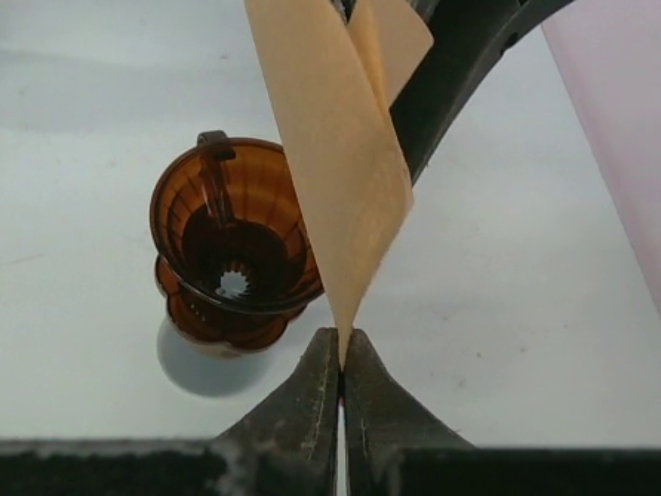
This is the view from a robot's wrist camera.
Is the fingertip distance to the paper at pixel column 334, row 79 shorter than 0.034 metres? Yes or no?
No.
